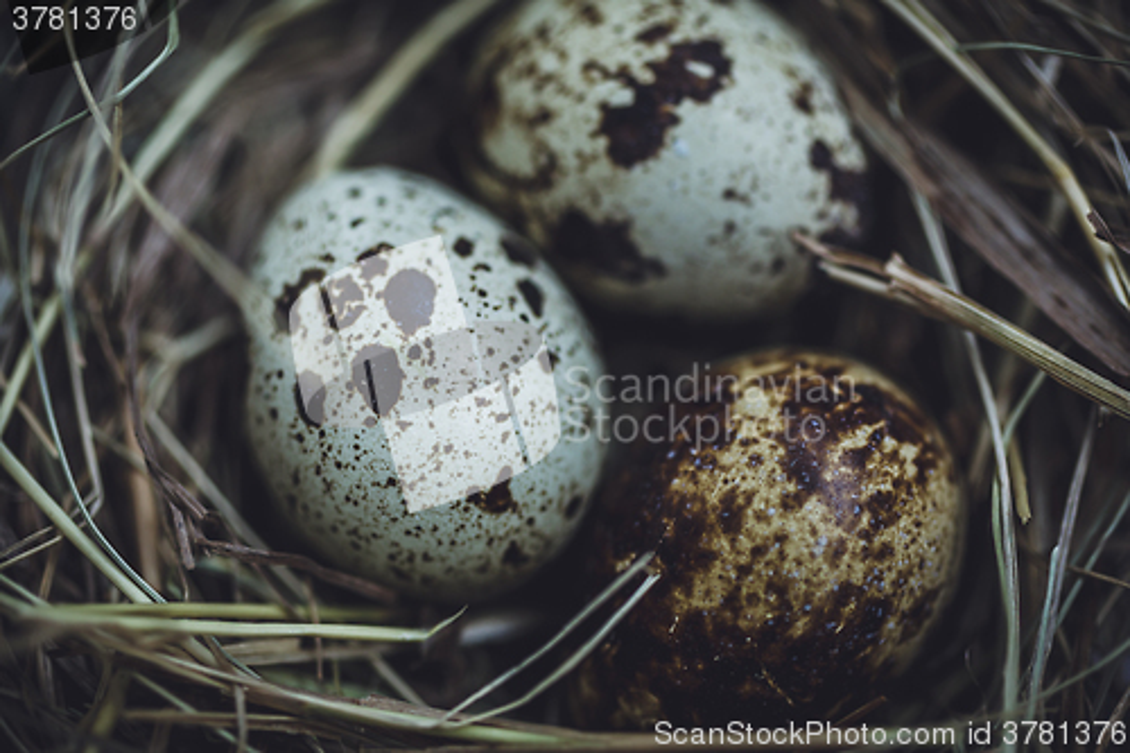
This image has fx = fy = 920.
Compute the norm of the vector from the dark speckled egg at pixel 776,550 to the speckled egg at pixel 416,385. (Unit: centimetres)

~2.7 cm

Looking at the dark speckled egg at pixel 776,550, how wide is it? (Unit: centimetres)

Around 2.3 cm across.

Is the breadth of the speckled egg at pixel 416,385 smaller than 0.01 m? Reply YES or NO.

NO.

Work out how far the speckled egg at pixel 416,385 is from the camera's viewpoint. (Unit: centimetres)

Somewhere near 6.4 cm.

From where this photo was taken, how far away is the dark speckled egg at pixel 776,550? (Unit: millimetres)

62 mm, roughly.

